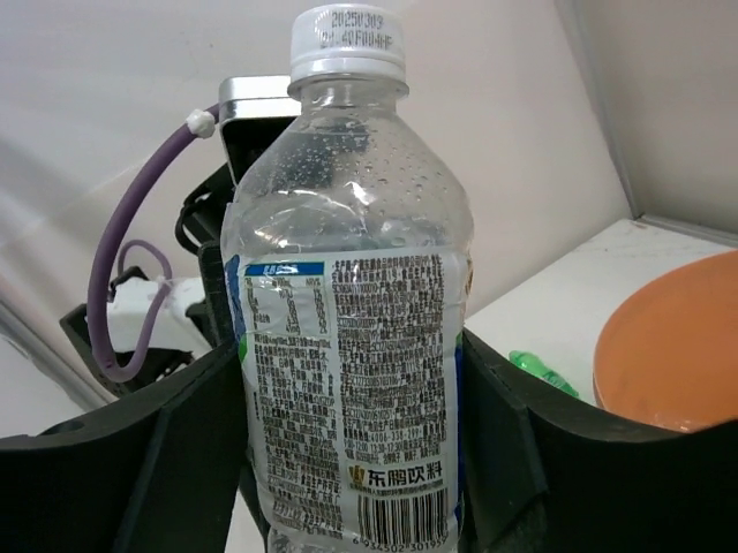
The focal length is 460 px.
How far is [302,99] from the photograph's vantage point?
141 mm

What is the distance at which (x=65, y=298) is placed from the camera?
74.9cm

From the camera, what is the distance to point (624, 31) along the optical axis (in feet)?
2.451

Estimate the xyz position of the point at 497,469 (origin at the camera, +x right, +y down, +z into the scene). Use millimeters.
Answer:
(27, 40, 95)

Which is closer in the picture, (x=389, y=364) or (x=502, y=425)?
(x=502, y=425)

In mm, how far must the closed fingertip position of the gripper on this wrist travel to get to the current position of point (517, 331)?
697

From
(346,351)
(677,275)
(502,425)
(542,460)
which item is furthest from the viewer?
(677,275)

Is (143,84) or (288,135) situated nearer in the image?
(288,135)

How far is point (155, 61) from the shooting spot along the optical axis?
684 mm

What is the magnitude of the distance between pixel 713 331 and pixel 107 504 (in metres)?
0.476

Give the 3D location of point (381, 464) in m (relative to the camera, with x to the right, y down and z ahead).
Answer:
(0.002, 0.046, 0.114)

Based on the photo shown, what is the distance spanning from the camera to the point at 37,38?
2.106 ft

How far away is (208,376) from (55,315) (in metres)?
0.815

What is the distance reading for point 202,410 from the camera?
0.319 ft

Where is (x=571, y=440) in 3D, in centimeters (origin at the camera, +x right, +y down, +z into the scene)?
(2.7, 2.2, 6.1)

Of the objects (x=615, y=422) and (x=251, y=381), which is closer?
(x=615, y=422)

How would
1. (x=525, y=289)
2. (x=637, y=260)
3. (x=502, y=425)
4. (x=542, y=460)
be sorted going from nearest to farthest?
1. (x=542, y=460)
2. (x=502, y=425)
3. (x=637, y=260)
4. (x=525, y=289)

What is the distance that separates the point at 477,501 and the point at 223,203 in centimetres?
20.0

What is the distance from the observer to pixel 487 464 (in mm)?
104

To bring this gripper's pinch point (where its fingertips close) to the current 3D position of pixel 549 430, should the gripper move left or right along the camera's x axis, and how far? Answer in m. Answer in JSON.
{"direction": "right", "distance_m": 0.032}

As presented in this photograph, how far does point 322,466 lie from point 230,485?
24 mm

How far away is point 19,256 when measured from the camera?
716 mm

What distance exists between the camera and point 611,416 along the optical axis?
7.8 centimetres

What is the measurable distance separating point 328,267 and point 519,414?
5.5 centimetres

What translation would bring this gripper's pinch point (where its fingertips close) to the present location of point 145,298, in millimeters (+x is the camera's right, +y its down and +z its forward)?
(-190, -3, 243)

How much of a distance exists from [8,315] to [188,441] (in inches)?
33.23

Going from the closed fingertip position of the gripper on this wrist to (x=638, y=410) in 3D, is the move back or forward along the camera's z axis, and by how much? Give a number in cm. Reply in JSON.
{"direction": "forward", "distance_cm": 24.7}
